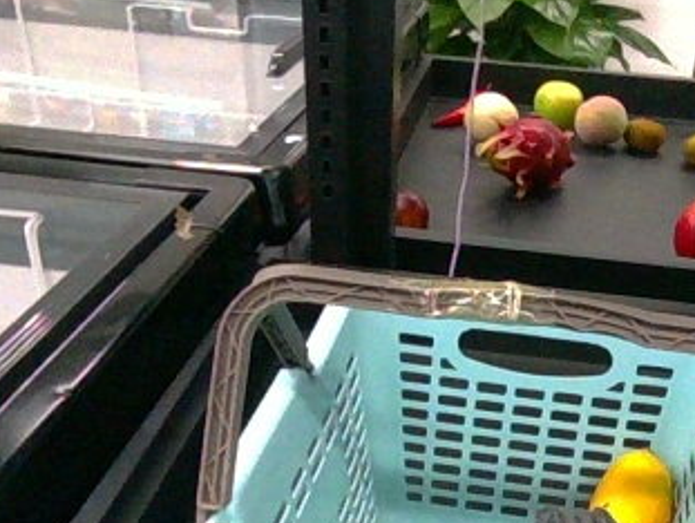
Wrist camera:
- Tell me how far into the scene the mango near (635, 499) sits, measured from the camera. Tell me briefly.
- Roughly 22.9 inches from the viewpoint.
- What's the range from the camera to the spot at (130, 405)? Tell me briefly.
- Around 27.0 inches.
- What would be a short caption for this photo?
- Shopping basket beside a fruit shelf
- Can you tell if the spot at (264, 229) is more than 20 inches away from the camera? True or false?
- true
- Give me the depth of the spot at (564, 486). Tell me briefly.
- Around 25.6 inches.
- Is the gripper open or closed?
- It's not possible to tell, because the gripper's jaws can't be seen clearly.
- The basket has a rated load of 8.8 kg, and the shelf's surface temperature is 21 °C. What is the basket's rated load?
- The basket's rated load is 8.8 kg.
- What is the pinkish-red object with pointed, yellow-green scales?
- A dragon fruit
